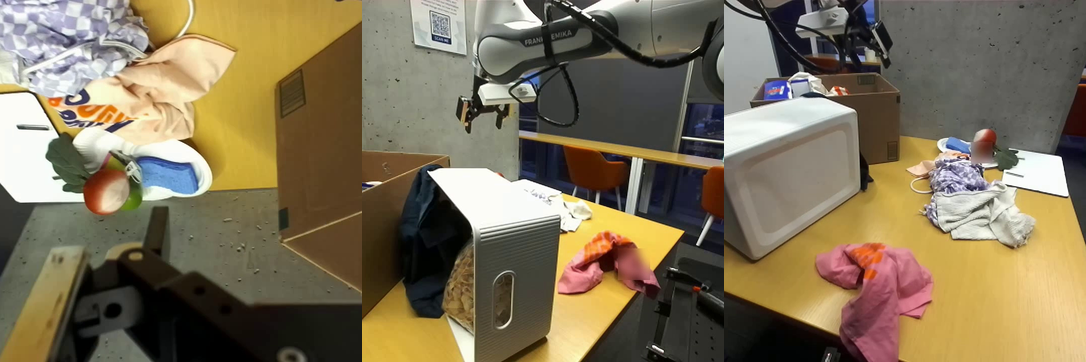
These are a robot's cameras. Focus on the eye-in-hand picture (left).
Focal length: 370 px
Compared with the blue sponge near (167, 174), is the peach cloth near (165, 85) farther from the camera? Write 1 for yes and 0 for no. 0
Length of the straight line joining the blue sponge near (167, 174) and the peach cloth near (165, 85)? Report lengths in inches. Somewhere around 8.2 in.
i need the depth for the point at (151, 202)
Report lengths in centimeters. It's 76.2 cm away.
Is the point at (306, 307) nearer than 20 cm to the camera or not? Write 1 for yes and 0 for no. 1
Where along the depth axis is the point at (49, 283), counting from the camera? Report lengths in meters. The point at (49, 283) sits about 0.102 m away.
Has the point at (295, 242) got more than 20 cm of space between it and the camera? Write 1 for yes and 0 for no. 1
